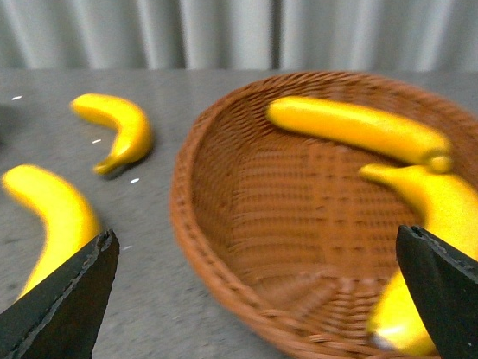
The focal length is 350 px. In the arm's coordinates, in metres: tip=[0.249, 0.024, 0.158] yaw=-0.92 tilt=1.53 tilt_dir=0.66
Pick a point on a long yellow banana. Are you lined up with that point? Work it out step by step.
Long yellow banana: at (454, 211)
Going straight down, the gripper lands: below the picture
Error right in the picture ~ 0.142 m
Error up in the picture ~ 0.106 m
Picture right, in the arm's axes = (cos(yaw), sin(yaw)) = (cos(-0.92), sin(-0.92)) = (0.606, -0.796)
Picture up, in the arm's axes = (-sin(yaw), cos(yaw)) = (0.796, 0.606)
Move = error right * picture right + error up * picture up = 0.142 * (0.606, -0.796) + 0.106 * (0.796, 0.606) = (0.170, -0.049) m
Goal = tip + move = (0.249, 0.024) + (0.170, -0.049) = (0.419, -0.025) m
Length of the move = sqrt(0.170**2 + (-0.049)**2) = 0.177 m
Lined up (within 0.02 m)? 0.177 >= 0.02, so no
